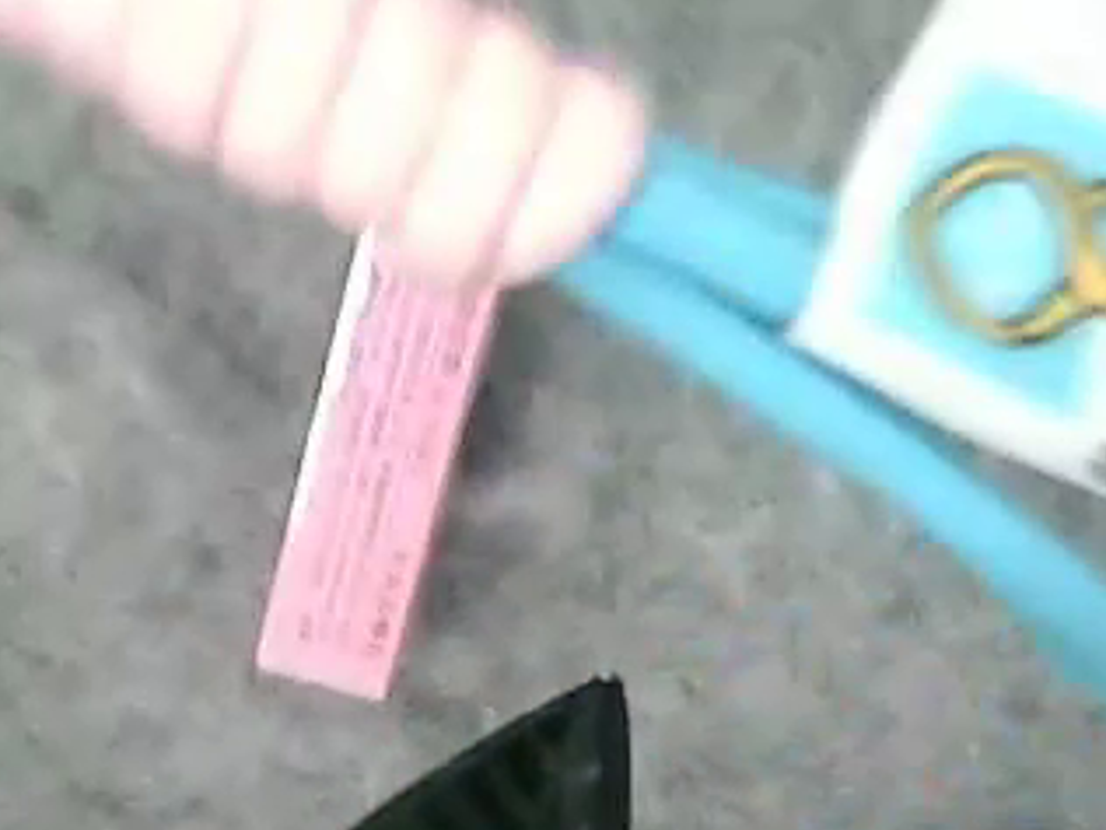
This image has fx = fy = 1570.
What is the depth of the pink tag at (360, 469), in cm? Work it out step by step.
True size: about 1.7 cm
Edges: (305, 455), (447, 492)
Size in pixels = sqrt((447 - 305)^2 + (492 - 455)^2) = 147 px
Distance from the camera = focal length * true size / size in pixels = 1570 * 1.7 / 147 = 18.2 cm
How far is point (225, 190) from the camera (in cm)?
18.4
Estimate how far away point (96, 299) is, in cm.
18.6
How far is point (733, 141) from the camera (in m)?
0.19
